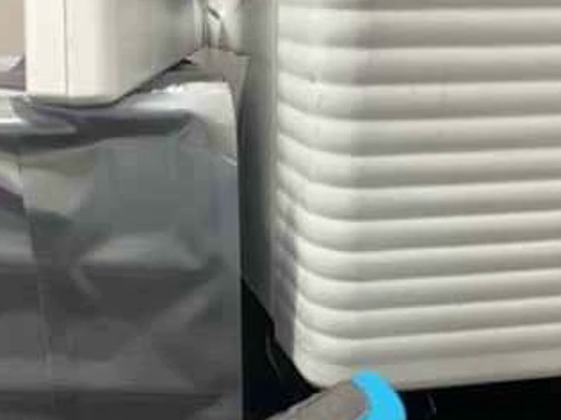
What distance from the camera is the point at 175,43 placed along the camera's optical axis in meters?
0.233

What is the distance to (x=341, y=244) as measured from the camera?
183mm

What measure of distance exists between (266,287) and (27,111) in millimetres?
87

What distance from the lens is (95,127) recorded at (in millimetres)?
180

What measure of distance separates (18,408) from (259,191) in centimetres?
9.1

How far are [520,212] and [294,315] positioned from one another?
61mm

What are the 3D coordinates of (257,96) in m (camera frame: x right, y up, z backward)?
(-0.007, 0.032, -0.228)

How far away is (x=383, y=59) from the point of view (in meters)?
0.172

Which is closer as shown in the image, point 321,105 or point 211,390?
point 321,105

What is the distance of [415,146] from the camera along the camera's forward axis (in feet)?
0.587

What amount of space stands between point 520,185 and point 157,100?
0.285 ft

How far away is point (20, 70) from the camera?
0.732ft

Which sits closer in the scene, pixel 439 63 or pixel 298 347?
pixel 439 63

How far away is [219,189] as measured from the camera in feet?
0.614

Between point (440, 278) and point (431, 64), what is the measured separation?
0.166 ft

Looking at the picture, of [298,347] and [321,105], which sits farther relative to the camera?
[298,347]

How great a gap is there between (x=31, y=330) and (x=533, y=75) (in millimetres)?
136

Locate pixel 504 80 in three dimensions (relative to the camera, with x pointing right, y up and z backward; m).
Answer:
(0.050, 0.028, -0.178)

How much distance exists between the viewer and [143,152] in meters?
0.183

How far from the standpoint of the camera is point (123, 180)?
18.4 cm

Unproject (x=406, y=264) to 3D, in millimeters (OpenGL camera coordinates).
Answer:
(30, -13, -186)
